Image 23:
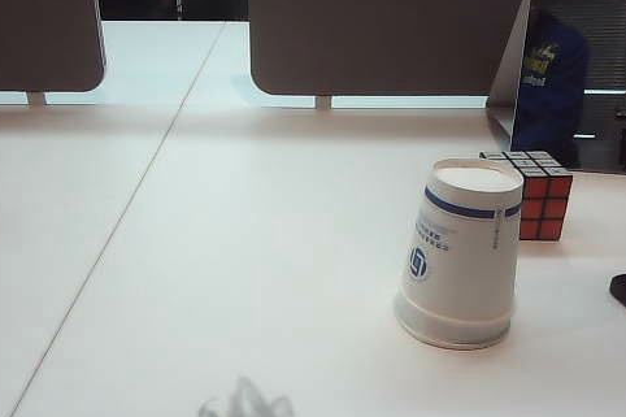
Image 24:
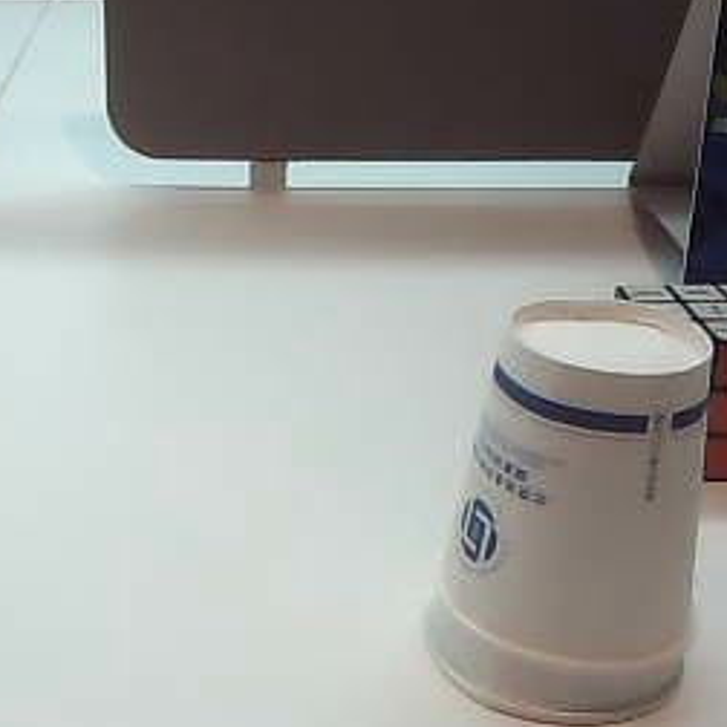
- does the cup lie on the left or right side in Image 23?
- Right.
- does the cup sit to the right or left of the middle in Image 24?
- Right.
